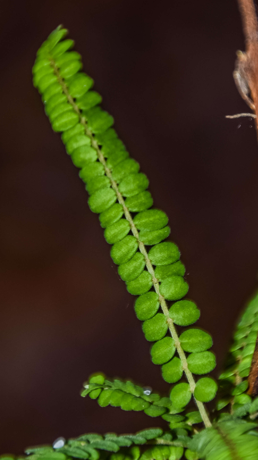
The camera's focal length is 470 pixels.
| the green foliage at column 125, row 395 depth value | 55 mm |
| the hairy stem at column 141, row 248 camera range | 57 mm |
| the hairy stem at column 141, row 248 estimated length | 47 mm |
